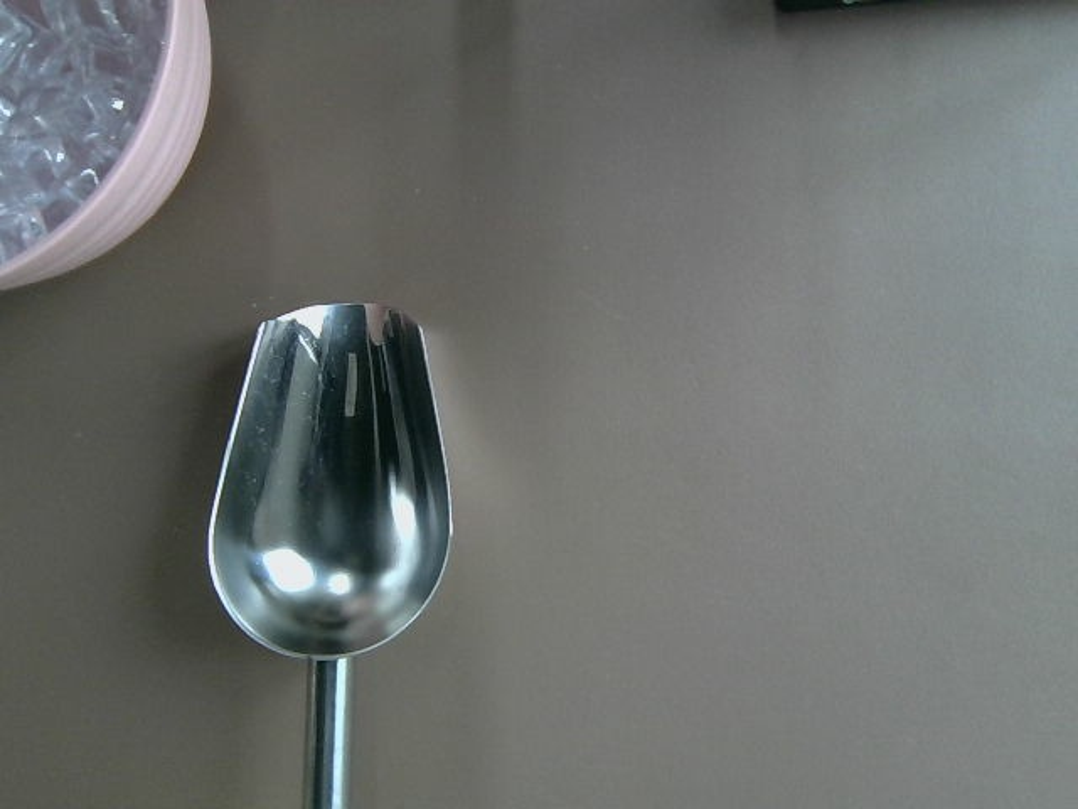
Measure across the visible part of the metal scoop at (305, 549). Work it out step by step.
True span ≈ 9.5 cm
Edges: (209, 530), (440, 576)
Span in pixels = sqrt((440 - 209)^2 + (576 - 530)^2) = 236 px
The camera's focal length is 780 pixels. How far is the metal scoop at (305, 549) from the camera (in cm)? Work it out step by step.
Depth = focal length * true span / span in pixels = 780 * 9.5 / 236 = 31.4 cm
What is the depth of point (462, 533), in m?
0.348
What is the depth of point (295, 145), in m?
0.349
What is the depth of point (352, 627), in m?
0.317
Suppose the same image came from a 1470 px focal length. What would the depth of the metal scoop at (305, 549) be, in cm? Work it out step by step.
Depth = focal length * true span / span in pixels = 1470 * 9.5 / 236 = 59.2 cm
